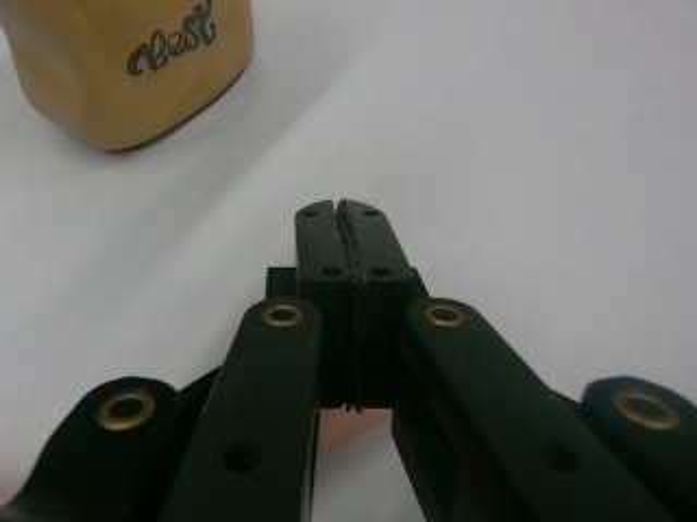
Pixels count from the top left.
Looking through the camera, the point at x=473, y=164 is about 0.16 m away.
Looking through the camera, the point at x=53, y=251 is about 0.15 m away.
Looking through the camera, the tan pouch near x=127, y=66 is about 0.13 m away.
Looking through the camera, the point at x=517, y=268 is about 0.14 m away.
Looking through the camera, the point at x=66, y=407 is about 0.12 m away.
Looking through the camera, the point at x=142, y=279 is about 0.14 m away.
